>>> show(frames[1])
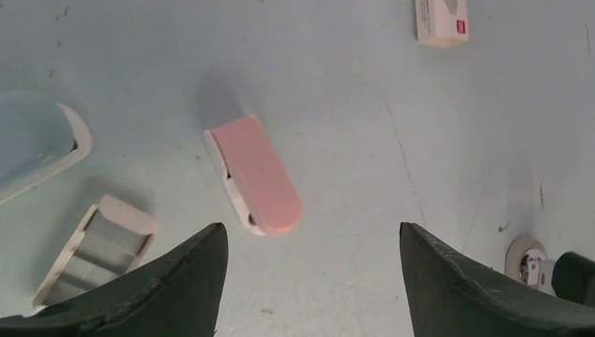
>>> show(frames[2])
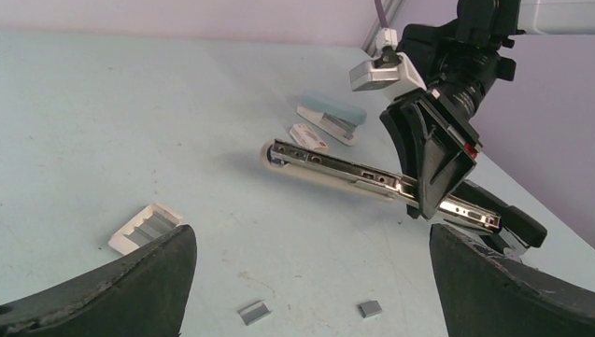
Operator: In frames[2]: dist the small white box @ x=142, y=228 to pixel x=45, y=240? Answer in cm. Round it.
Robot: Around 8cm.
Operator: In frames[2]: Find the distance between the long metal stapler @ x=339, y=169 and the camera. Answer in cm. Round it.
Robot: Around 42cm.
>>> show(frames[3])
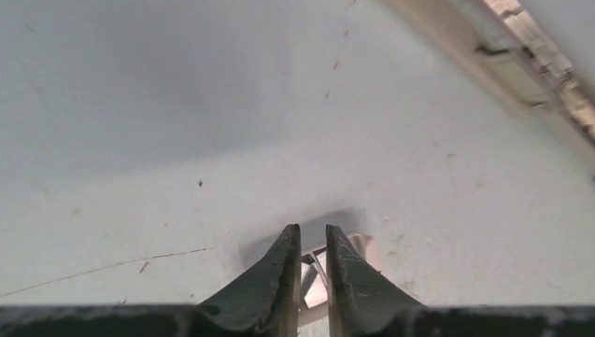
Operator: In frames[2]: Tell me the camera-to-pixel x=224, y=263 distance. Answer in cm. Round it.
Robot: Around 38cm.
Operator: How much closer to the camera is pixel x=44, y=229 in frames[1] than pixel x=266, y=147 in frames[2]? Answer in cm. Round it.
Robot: 23cm.
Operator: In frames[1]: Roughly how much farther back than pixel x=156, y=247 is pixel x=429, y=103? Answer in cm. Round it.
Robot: Around 6cm.
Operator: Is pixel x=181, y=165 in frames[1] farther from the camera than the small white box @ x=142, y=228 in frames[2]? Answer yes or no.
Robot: No.
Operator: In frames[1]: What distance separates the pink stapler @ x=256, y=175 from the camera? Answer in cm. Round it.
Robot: Around 19cm.
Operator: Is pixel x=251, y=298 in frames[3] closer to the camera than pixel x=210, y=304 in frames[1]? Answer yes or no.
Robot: Yes.
